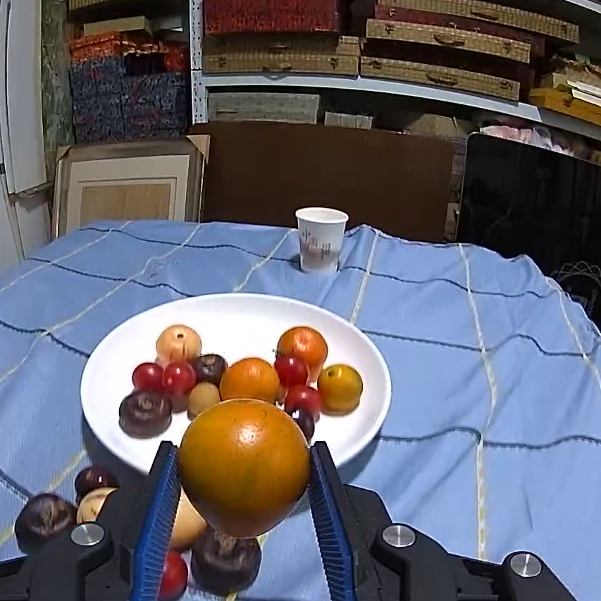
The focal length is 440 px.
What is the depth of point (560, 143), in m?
1.069
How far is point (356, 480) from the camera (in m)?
0.297
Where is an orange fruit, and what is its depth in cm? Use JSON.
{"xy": [244, 474], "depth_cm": 10.4}
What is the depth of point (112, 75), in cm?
143.2
